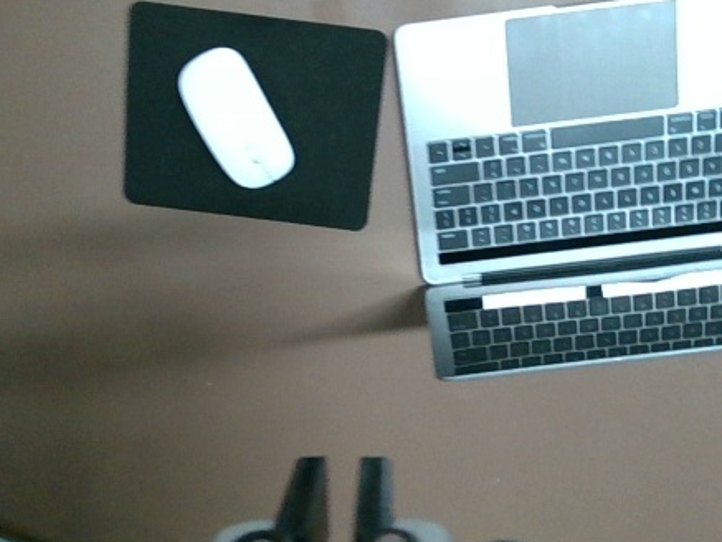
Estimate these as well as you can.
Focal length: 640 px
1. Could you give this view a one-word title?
Workspace
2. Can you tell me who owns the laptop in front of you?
I can't tell who owns the laptop from a photo.
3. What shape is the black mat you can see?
It is roughly rectangular with rounded corners.
4. What distance separates the point at 707,190 from the camera (inches)?
20.2
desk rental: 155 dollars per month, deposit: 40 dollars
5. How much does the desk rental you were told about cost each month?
The desk rental costs 155 dollars per month.
